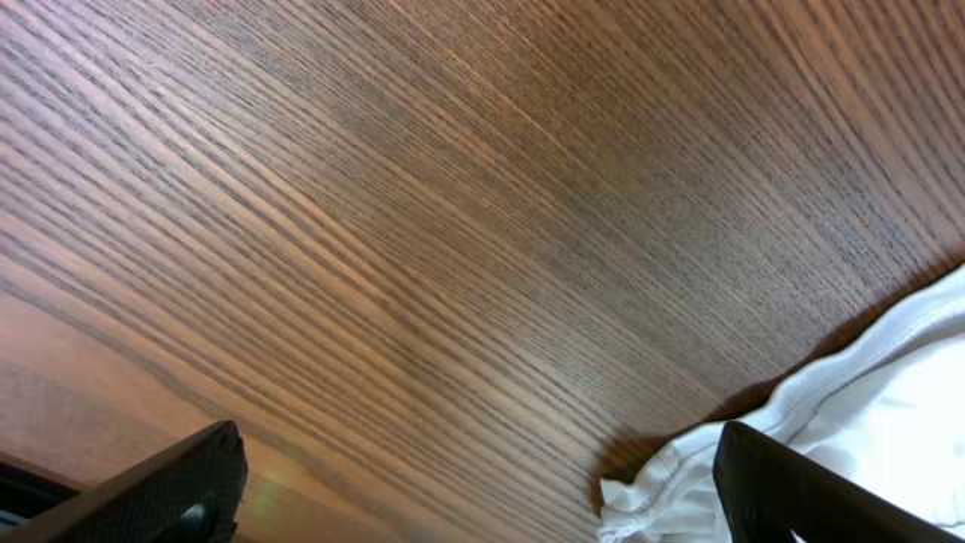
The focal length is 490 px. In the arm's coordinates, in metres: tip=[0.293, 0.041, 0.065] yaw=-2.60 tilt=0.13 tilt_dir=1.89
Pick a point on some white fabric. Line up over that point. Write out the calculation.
White fabric: pixel (866, 412)
Where the gripper would land: (489, 244)
Offset right in the picture: about 0.154 m
Offset up in the picture: about -0.073 m
Picture right, in the arm's axes = (cos(yaw), sin(yaw)) = (cos(-2.60), sin(-2.60)) = (-0.857, -0.516)
Picture up, in the arm's axes = (-sin(yaw), cos(yaw)) = (0.516, -0.857)
Move = offset right * picture right + offset up * picture up = 0.154 * (-0.857, -0.516) + (-0.073) * (0.516, -0.857) = (-0.170, -0.017) m
Target = tip + move = (0.293, 0.041) + (-0.170, -0.017) = (0.123, 0.024) m
Distance to move = sqrt((-0.170)^2 + (-0.017)^2) = 0.171 m
Lined up already (within 0.02 m)? 0.171 >= 0.02, so no
